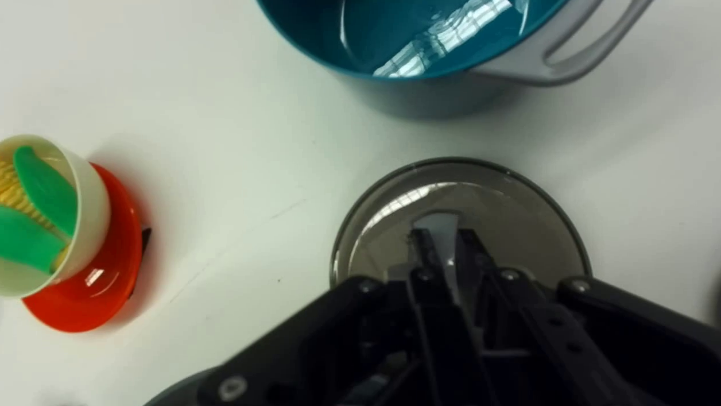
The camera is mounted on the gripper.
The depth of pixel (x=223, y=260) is 223 mm.
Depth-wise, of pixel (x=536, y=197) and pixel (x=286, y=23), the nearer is pixel (x=286, y=23).
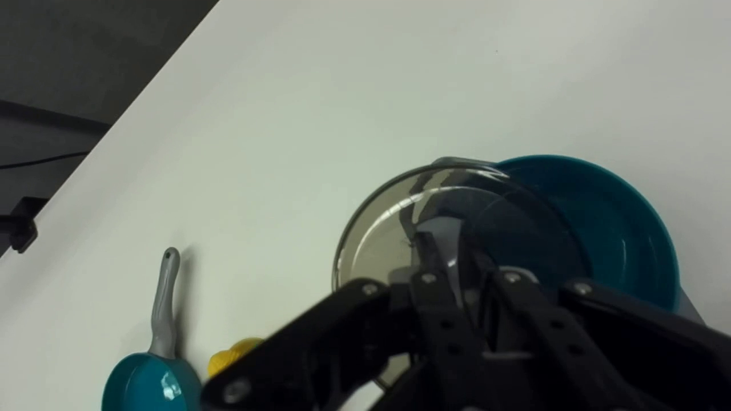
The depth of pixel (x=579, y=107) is 270 mm.
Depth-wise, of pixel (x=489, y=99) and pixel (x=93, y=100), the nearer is pixel (x=489, y=99).
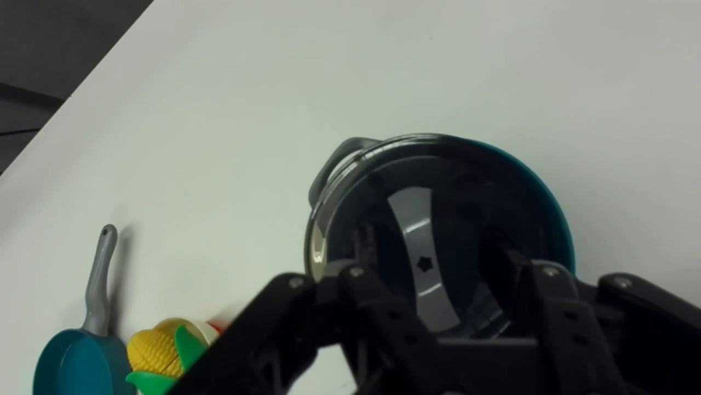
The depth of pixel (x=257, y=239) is 323 mm.
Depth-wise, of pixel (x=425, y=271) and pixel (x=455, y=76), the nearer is pixel (x=425, y=271).
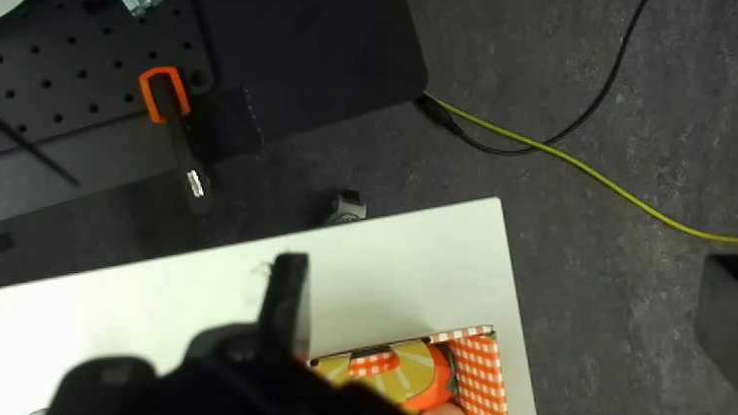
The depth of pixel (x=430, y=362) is 491 mm.
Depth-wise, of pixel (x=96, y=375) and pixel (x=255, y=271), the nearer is pixel (x=96, y=375).
